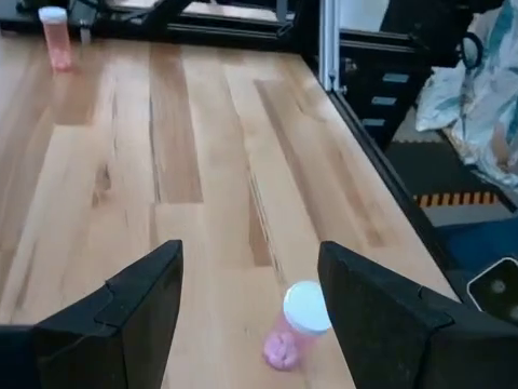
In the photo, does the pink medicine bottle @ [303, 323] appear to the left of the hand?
no

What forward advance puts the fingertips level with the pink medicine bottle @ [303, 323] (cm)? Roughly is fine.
about 4cm

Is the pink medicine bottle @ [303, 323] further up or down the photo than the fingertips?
down

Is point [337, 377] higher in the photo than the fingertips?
no

